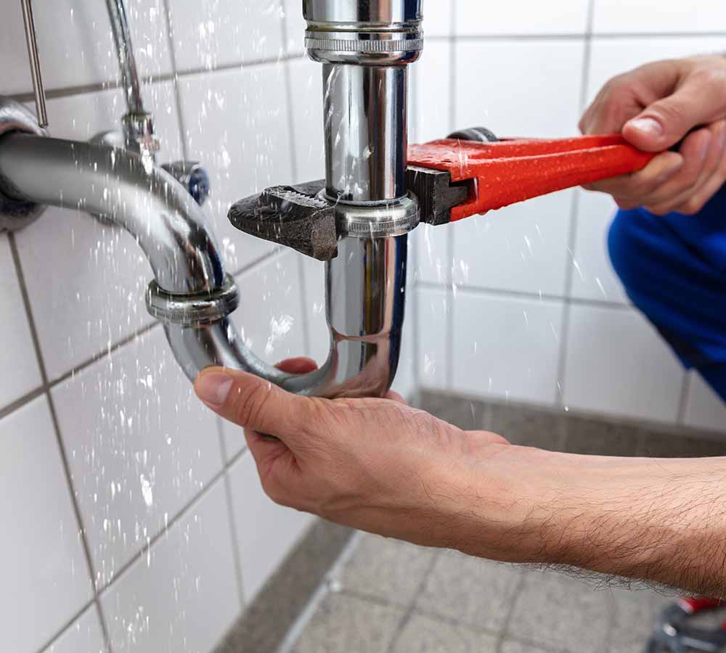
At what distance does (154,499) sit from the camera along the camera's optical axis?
523 millimetres

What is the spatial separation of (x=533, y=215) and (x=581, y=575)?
1.77 ft

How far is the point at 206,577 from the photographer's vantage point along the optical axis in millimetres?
607

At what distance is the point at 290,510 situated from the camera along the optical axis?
2.44 feet

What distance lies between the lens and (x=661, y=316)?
0.76m

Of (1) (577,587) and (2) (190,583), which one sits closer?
(2) (190,583)

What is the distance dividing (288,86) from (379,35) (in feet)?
1.01

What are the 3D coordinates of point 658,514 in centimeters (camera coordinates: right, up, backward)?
(16, -10, -39)

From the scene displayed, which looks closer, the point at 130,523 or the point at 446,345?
the point at 130,523

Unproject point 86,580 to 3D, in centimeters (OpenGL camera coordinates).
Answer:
(-18, -16, -46)

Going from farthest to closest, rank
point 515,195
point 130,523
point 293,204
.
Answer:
point 130,523 → point 515,195 → point 293,204

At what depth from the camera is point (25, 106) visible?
352 millimetres

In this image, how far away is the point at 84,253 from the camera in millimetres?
412

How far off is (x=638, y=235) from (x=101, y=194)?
0.58 metres

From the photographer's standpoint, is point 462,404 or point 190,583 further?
point 462,404

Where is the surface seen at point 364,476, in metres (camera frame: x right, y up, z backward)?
(0.00, -0.08, -0.39)

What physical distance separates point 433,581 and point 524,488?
0.53 meters

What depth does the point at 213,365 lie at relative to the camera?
1.23 feet

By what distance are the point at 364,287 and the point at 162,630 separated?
1.20ft

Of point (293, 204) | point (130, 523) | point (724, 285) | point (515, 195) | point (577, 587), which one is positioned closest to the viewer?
point (293, 204)

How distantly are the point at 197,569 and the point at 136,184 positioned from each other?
0.37 metres

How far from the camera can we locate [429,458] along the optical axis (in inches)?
15.8

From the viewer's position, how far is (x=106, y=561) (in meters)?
0.48
